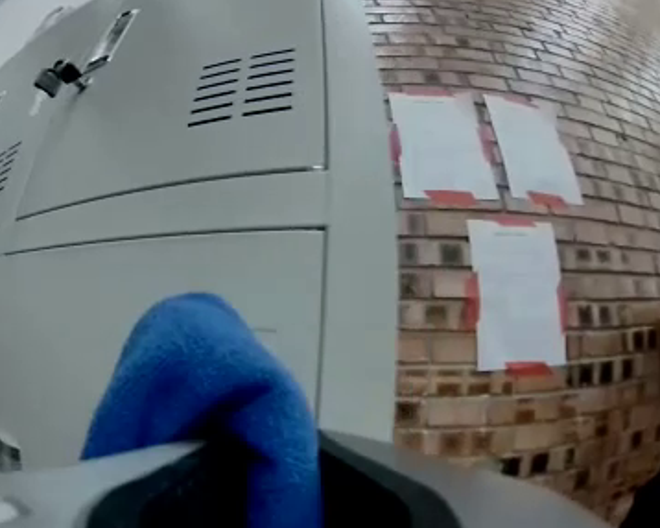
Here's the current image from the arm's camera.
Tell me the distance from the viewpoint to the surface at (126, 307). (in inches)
4.7 inches

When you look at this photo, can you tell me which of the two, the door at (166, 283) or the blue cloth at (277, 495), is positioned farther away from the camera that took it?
the door

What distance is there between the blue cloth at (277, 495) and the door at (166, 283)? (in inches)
4.2 inches

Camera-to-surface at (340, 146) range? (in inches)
5.4 inches

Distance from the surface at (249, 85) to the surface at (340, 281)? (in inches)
5.3 inches

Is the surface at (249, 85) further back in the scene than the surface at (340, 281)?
yes

